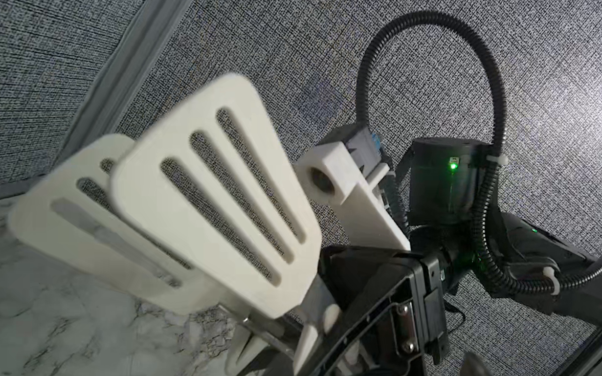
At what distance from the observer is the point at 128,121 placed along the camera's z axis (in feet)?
2.12

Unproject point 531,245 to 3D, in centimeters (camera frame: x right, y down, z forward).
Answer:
(19.3, 4.6, 24.0)

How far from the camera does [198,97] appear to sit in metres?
0.10

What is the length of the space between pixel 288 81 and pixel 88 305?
1.321 feet

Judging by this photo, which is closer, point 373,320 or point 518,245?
point 373,320

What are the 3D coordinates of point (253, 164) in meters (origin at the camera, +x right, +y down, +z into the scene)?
(-0.015, -0.007, 0.118)

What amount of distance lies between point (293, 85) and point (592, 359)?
0.77 metres

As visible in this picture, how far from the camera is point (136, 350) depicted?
0.46 m

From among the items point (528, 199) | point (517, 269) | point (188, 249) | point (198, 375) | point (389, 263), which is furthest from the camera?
point (528, 199)

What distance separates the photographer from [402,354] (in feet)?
0.58

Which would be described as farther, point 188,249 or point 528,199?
point 528,199

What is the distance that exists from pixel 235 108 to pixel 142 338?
453mm

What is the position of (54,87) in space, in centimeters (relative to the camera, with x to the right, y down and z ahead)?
(-33.4, -13.3, 54.9)

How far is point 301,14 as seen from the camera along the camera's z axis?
55.9 centimetres

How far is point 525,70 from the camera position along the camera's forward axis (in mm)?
509

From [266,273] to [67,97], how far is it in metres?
0.58

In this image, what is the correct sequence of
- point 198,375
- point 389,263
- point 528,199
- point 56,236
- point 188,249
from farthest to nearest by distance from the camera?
1. point 528,199
2. point 198,375
3. point 389,263
4. point 56,236
5. point 188,249

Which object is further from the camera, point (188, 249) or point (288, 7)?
point (288, 7)

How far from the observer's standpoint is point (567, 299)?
24.3 cm

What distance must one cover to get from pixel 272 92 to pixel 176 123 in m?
0.52

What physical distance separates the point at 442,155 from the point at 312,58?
0.39m

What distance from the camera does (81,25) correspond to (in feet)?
1.69

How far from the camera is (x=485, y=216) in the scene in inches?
9.46
